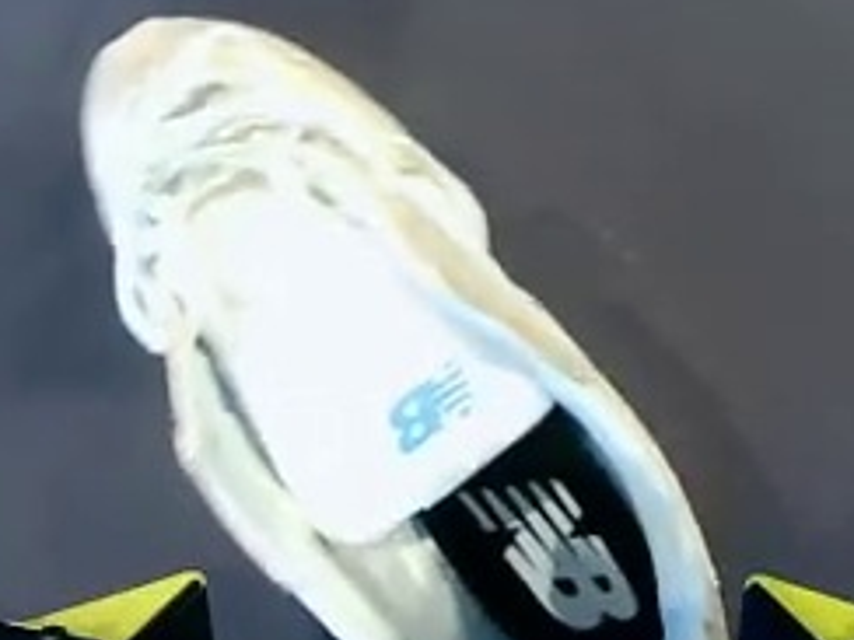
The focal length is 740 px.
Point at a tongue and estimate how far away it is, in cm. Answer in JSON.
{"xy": [372, 407], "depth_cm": 16.6}
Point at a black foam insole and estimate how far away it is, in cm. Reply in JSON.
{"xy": [544, 508], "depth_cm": 20.1}
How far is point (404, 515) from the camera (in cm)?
16.3
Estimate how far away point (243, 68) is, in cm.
19.1
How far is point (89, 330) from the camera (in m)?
0.266
